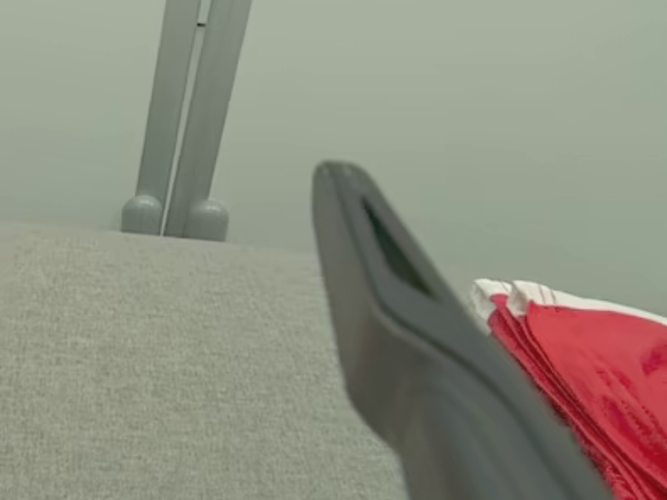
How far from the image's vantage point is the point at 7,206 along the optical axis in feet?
2.53

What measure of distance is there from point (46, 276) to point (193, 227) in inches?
17.08

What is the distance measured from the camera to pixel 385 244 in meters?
0.10

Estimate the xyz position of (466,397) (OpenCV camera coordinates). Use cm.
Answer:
(1.1, 1.2, 7.8)

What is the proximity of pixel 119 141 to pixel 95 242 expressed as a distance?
1.093 ft

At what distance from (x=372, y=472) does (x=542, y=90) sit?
616 mm

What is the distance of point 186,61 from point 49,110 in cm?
13.9

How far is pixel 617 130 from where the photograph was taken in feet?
3.06

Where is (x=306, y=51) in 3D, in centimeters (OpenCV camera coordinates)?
(-2.4, -18.9, 78.9)

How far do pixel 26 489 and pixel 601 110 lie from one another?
0.76 m

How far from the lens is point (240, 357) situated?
39.2 cm

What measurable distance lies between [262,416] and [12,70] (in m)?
0.50

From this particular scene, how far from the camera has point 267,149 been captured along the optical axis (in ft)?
2.72

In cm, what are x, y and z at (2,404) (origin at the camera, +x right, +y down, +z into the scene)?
(-13.0, 6.3, 31.9)

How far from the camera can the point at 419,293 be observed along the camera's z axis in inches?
3.52

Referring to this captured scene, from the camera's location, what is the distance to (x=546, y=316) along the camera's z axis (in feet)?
1.32

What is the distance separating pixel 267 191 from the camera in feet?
2.80

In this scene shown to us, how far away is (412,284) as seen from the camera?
91mm
